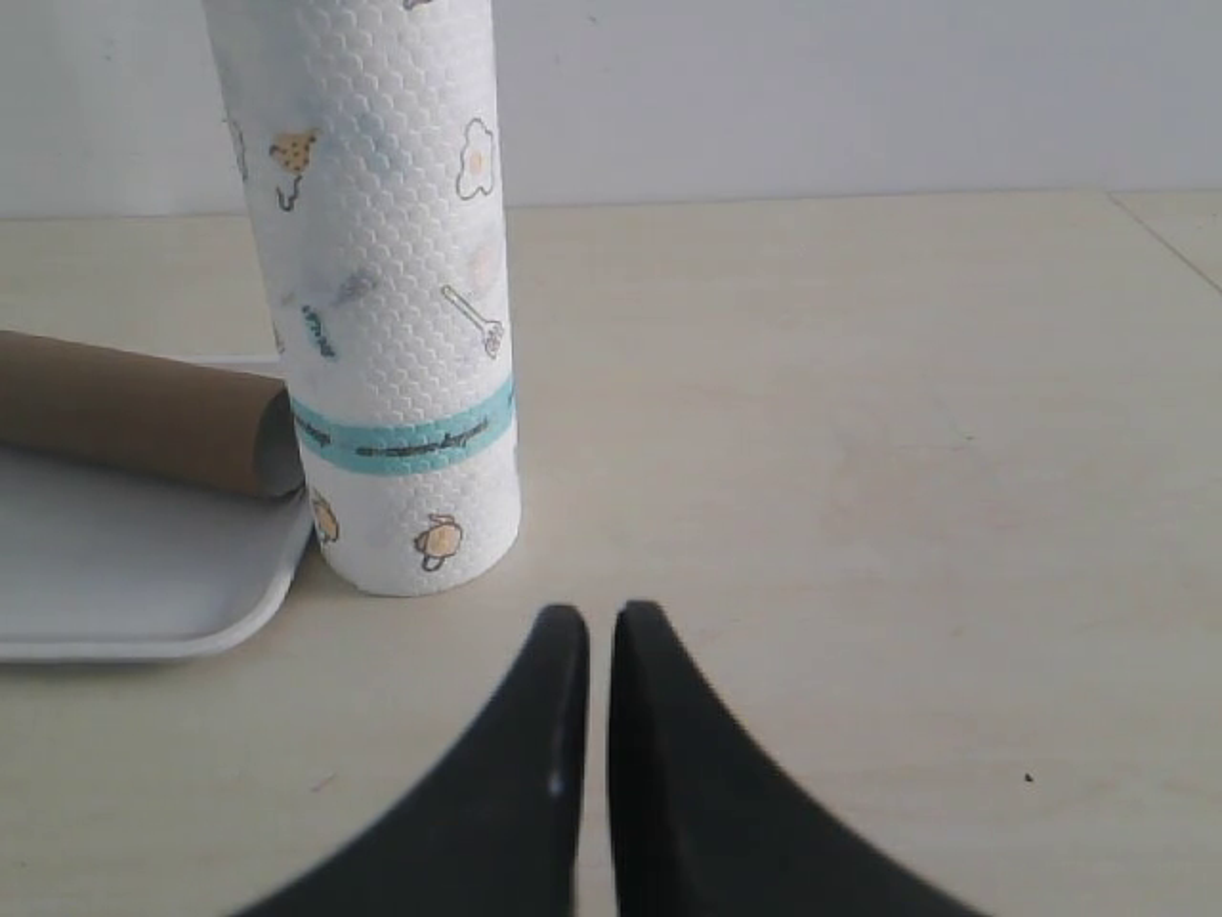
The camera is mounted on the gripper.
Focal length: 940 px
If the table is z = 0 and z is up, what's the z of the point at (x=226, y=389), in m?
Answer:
around 0.052 metres
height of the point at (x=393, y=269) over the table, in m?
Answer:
around 0.139 metres
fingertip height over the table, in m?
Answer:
around 0.173 metres
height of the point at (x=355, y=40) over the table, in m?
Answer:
around 0.206 metres
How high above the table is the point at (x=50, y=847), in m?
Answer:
around 0.000 metres
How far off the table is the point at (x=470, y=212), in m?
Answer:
around 0.151 metres
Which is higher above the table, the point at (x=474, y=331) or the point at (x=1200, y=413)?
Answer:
the point at (x=474, y=331)
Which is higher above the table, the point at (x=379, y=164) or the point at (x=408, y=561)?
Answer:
the point at (x=379, y=164)
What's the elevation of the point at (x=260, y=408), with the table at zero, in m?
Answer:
around 0.050 metres
